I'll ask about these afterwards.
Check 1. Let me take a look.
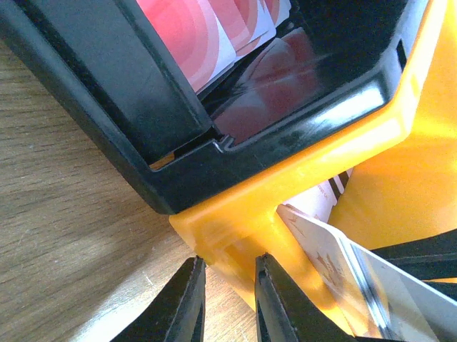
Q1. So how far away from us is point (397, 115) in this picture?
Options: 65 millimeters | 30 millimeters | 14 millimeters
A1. 65 millimeters

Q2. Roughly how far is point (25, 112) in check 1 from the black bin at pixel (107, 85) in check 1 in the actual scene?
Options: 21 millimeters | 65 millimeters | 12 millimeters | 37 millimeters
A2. 37 millimeters

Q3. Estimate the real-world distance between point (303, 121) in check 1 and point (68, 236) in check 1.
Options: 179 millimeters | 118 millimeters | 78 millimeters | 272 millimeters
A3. 78 millimeters

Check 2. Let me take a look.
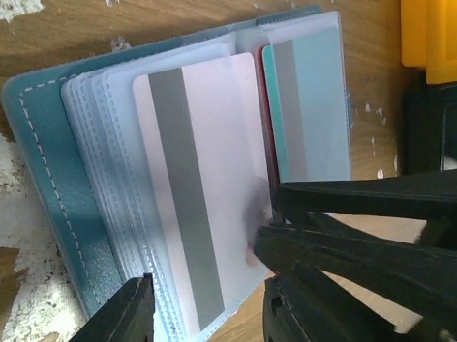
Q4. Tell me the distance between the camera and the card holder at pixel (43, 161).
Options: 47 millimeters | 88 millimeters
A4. 88 millimeters

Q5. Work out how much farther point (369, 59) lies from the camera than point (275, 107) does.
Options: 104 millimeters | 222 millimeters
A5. 104 millimeters

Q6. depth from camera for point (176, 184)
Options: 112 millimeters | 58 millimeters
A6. 112 millimeters

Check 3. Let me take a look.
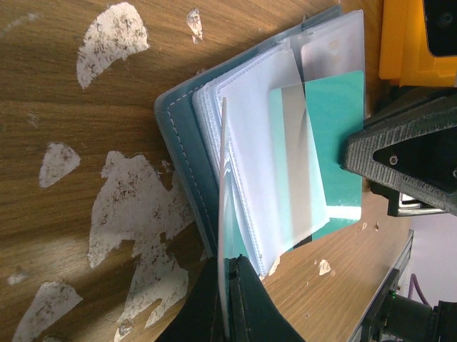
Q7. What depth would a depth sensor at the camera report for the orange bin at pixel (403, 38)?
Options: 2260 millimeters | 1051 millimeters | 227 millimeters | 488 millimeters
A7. 227 millimeters

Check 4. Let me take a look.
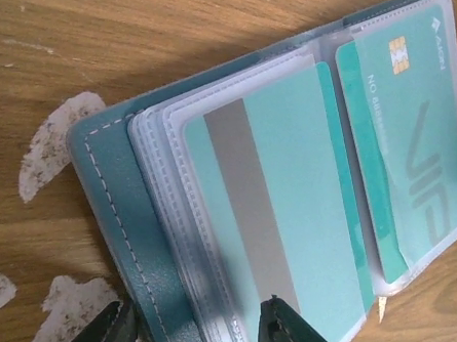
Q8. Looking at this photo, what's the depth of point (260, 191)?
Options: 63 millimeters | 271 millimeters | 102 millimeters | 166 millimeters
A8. 102 millimeters

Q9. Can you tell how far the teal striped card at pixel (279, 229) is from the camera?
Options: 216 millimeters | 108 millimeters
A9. 108 millimeters

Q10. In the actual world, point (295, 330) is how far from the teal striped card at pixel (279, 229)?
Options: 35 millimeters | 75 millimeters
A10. 35 millimeters

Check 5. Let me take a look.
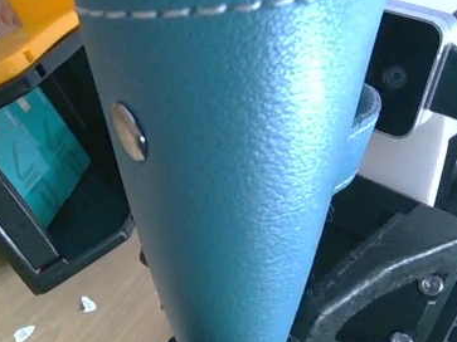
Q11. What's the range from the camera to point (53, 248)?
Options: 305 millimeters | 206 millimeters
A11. 305 millimeters

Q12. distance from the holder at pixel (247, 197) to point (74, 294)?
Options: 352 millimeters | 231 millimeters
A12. 352 millimeters

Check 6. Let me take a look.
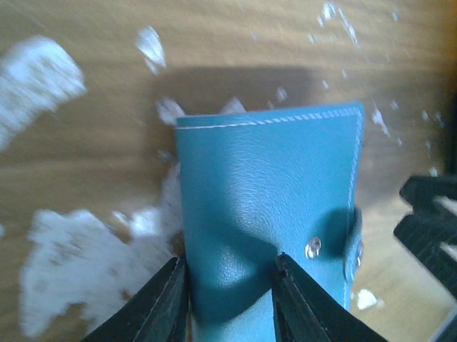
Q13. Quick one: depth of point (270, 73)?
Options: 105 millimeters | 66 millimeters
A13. 105 millimeters

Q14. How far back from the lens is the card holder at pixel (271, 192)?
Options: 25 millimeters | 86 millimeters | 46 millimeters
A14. 86 millimeters

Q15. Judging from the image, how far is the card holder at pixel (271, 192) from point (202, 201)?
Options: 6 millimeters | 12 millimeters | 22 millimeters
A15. 22 millimeters

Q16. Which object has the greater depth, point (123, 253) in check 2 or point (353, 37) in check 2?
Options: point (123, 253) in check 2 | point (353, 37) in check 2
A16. point (353, 37) in check 2

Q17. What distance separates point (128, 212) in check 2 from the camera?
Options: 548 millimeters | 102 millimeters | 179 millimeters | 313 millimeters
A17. 102 millimeters

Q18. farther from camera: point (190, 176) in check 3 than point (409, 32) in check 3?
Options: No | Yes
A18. No

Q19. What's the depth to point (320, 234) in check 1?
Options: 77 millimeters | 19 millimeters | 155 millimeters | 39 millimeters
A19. 77 millimeters

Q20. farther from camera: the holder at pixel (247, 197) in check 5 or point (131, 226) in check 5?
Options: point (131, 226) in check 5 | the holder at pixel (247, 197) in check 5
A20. point (131, 226) in check 5

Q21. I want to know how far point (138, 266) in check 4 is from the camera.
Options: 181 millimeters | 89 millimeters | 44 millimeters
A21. 89 millimeters

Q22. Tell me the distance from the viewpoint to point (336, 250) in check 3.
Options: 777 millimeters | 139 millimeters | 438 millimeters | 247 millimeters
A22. 247 millimeters

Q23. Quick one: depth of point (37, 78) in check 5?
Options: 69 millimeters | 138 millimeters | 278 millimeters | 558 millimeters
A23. 278 millimeters

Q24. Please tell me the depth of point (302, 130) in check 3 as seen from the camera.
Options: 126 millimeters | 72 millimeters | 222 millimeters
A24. 126 millimeters

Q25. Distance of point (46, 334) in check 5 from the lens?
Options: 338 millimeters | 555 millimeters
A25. 338 millimeters

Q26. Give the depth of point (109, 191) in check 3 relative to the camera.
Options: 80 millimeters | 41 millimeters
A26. 80 millimeters

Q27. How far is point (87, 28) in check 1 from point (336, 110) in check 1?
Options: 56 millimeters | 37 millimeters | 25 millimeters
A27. 56 millimeters

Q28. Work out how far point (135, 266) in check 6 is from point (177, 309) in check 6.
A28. 19 millimeters

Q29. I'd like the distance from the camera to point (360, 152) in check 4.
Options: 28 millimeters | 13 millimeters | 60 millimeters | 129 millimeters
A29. 129 millimeters

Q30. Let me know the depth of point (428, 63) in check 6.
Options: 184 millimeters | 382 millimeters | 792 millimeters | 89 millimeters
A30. 184 millimeters

